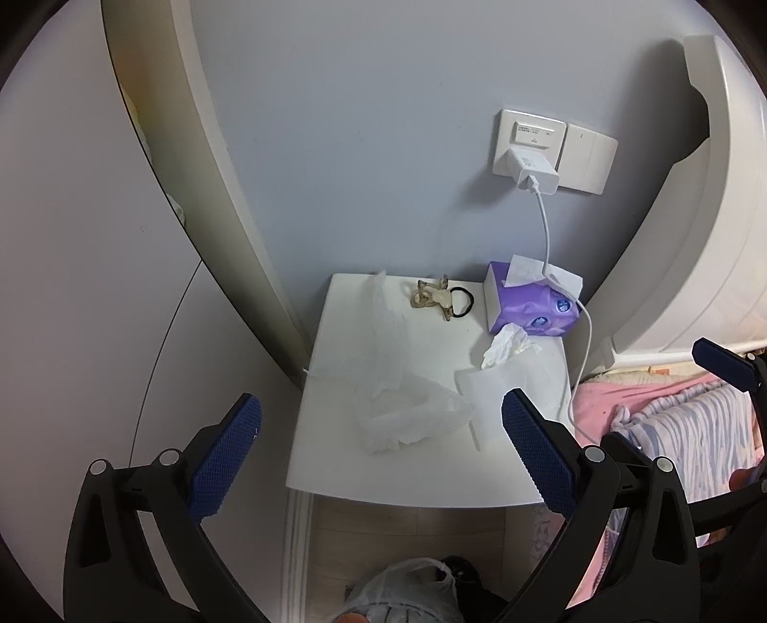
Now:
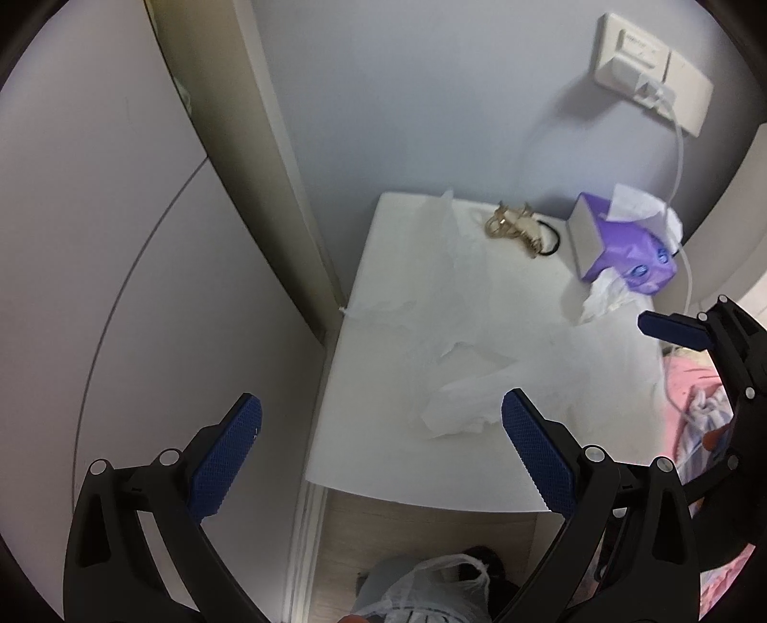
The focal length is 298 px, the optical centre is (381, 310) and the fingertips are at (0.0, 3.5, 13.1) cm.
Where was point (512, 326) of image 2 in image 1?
[426, 374]
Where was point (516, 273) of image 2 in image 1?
[433, 333]
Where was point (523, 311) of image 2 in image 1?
[436, 362]
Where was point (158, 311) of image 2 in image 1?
[180, 373]
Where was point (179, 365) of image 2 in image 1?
[195, 410]
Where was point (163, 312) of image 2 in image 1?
[183, 374]
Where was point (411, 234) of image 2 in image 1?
[353, 308]
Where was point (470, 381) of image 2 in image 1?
[393, 414]
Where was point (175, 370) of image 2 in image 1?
[193, 413]
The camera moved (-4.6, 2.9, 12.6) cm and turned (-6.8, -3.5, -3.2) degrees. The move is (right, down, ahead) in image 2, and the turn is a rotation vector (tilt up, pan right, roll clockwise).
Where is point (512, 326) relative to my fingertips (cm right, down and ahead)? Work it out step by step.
Same point in image 1: (426, 374)
Lens distortion: too large to triangulate
Depth by eye ≈ 27.0 cm
Right of the camera ≈ 12.8 cm
Down from the camera ≈ 1.5 cm
From the fingertips = (right, down, depth) - fingertips = (12.8, 1.5, 27.0) - (0.0, 3.5, 13.1) = (12.8, -2.0, 13.9) cm
Between the fingers? no
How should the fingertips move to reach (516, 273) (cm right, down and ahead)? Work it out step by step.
Same point in image 1: (433, 333)
Lens distortion: too large to triangulate
Depth by eye ≈ 29.8 cm
Right of the camera ≈ 14.7 cm
Down from the camera ≈ -4.1 cm
From the fingertips = (right, down, depth) - fingertips = (14.7, -4.1, 29.8) - (0.0, 3.5, 13.1) = (14.7, -7.6, 16.7) cm
Between the fingers? no
